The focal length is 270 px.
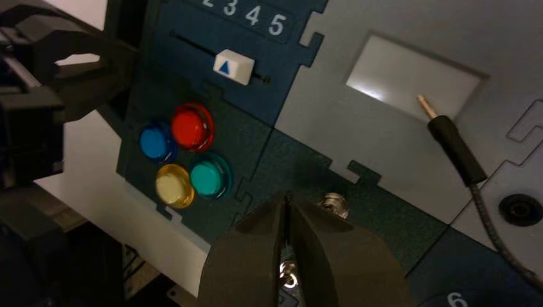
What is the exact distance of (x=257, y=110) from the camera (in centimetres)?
15.5

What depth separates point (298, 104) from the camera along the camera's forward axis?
144mm

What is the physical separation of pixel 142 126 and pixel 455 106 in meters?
0.189

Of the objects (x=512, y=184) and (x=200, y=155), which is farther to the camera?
(x=200, y=155)

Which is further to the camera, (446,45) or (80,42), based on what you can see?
(80,42)

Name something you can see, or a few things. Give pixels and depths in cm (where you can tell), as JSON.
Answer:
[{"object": "loose black plug", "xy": [451, 143], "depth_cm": 10.3}, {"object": "switch", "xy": [333, 205]}]

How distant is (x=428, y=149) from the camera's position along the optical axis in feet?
0.408

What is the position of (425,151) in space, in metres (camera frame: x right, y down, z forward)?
(0.071, -0.001, 0.125)

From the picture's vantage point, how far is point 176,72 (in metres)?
0.172

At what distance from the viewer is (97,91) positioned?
0.532 ft

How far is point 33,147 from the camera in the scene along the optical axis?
103 millimetres

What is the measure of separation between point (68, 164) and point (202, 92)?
13.67 inches

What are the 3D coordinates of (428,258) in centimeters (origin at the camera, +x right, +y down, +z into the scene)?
(7.7, 5.2, 13.4)

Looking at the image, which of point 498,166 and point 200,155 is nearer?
point 498,166

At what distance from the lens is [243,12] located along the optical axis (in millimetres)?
145

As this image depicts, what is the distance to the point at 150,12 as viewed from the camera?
171mm

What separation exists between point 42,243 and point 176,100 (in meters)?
0.225

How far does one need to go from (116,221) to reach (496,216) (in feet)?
1.345
